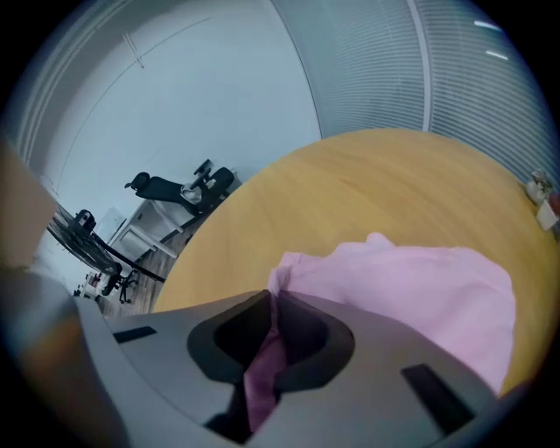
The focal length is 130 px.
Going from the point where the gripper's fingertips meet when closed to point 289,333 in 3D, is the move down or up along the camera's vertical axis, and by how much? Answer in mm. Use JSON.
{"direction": "down", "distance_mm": 32}

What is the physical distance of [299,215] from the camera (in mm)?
177

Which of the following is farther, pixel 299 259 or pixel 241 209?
pixel 241 209

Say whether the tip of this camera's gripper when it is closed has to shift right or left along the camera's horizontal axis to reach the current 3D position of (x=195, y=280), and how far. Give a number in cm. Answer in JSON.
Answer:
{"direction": "left", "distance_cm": 10.8}

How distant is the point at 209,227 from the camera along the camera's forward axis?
0.775 feet

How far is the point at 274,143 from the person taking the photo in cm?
136.2

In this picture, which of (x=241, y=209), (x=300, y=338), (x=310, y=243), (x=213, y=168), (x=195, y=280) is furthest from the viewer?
(x=213, y=168)

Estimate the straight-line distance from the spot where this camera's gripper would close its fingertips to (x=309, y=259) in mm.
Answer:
49

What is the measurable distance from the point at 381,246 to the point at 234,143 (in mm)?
1596

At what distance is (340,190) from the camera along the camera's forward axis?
18.3cm

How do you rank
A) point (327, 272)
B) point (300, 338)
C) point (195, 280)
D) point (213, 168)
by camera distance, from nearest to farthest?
point (300, 338)
point (327, 272)
point (195, 280)
point (213, 168)

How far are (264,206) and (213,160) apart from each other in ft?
5.005

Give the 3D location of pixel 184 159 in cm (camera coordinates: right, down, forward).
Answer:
(-106.4, -76.4, 125.1)

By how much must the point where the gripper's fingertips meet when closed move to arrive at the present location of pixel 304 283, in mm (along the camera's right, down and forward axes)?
(34, 2, 11)

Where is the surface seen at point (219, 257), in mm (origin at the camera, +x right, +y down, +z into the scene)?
(-81, 45, 176)

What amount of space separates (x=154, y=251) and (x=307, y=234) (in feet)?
9.695

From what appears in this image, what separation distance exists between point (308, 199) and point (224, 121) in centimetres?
149.0

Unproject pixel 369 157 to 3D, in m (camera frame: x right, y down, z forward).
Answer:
(0.190, -0.140, 0.219)

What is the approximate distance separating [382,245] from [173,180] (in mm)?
1965

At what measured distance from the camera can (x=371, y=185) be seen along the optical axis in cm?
16.8

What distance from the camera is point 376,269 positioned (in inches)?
4.13

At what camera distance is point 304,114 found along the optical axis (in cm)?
114.6

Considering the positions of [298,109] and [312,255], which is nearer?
[312,255]

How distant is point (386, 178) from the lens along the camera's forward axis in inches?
6.58

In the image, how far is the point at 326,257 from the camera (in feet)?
0.407

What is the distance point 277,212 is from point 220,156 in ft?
4.995

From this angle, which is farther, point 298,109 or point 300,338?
point 298,109
